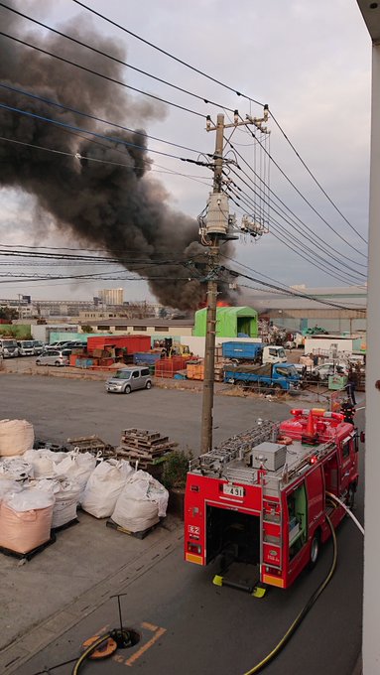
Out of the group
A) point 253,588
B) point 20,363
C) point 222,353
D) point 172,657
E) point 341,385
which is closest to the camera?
point 172,657

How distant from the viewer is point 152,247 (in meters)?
40.0

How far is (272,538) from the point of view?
5.86 m

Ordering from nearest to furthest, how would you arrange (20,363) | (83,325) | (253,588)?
(253,588), (20,363), (83,325)

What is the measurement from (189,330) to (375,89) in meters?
43.3

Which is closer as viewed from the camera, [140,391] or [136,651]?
[136,651]

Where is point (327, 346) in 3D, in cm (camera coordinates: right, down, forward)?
(1030, 70, 3469)

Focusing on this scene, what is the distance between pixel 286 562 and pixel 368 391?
14.9 ft

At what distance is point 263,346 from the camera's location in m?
30.3

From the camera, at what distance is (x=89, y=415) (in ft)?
61.1

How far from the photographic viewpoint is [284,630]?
5594 millimetres

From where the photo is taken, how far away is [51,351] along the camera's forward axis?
1487 inches

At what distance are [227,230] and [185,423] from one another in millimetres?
8990

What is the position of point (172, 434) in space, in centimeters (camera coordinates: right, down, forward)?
(-60, 324, 1557)

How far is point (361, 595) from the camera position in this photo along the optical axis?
248 inches

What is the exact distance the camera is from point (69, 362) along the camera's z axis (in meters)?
35.9

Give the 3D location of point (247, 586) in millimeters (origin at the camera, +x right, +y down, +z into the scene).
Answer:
(797, 3444, 6434)

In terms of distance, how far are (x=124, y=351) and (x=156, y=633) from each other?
30.2 metres

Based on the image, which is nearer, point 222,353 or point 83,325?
point 222,353

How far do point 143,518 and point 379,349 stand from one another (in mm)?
6913

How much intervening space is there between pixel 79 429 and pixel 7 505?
9233 millimetres

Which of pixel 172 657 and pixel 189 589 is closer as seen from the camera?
pixel 172 657

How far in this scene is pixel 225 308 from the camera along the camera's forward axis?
41000 millimetres
